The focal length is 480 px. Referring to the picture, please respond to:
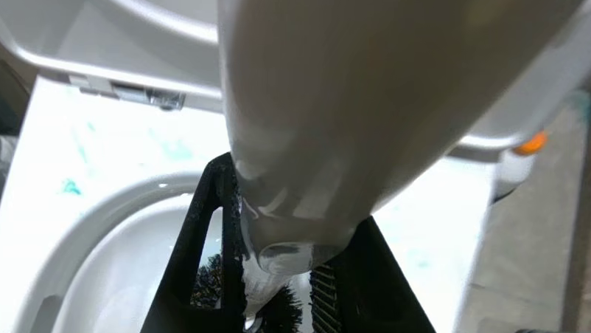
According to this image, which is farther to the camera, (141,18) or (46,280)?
(46,280)

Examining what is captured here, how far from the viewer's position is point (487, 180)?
1.257 feet

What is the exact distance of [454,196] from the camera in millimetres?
380

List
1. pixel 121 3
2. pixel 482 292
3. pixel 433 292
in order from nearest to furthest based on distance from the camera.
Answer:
pixel 121 3
pixel 433 292
pixel 482 292

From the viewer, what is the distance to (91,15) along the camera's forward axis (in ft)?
0.962

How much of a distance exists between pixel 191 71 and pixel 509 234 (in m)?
0.633

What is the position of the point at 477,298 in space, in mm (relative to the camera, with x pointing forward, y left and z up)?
(765, -278, -205)

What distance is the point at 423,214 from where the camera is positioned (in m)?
0.377

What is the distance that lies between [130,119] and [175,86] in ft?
0.196

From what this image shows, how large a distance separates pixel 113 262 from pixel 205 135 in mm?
165

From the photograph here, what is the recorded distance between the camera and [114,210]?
15.90 inches

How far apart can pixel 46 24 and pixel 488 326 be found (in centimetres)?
71.6

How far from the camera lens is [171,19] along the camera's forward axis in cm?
28.4

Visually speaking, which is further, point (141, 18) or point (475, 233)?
point (475, 233)

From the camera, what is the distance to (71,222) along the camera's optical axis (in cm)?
37.5

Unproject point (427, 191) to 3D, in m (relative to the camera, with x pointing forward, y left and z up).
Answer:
(0.381, -0.100, -0.020)

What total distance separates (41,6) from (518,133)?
0.318m

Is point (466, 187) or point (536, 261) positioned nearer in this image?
point (466, 187)

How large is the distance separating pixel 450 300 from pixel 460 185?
86mm

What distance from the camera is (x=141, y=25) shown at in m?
0.293

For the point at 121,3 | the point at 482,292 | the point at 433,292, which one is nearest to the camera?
the point at 121,3

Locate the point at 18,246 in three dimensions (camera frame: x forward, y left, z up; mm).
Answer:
(369, 234, -67)

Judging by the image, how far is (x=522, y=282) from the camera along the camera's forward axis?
76.4 cm
